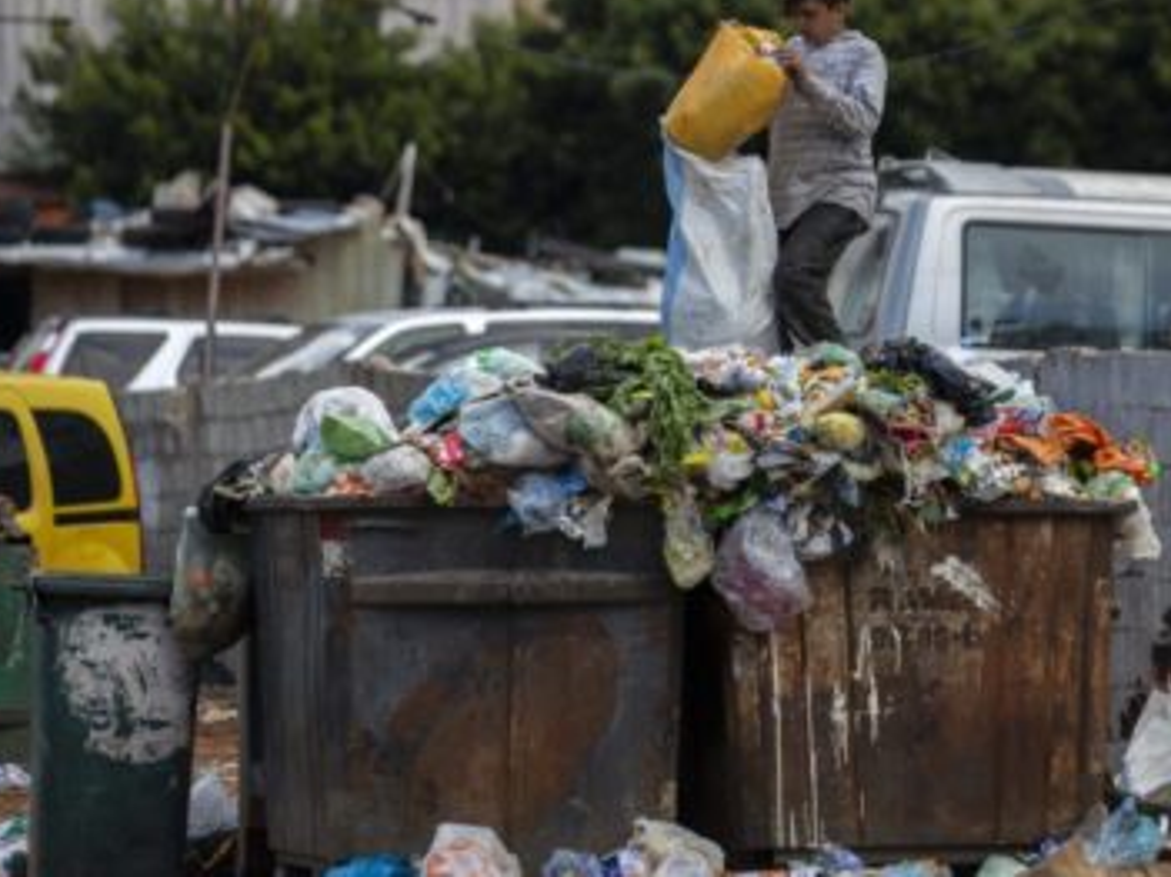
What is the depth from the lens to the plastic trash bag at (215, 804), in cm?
1747.0
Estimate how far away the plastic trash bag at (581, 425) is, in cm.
1495.8
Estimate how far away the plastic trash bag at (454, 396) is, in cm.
1562.0
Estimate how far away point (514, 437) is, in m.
15.066
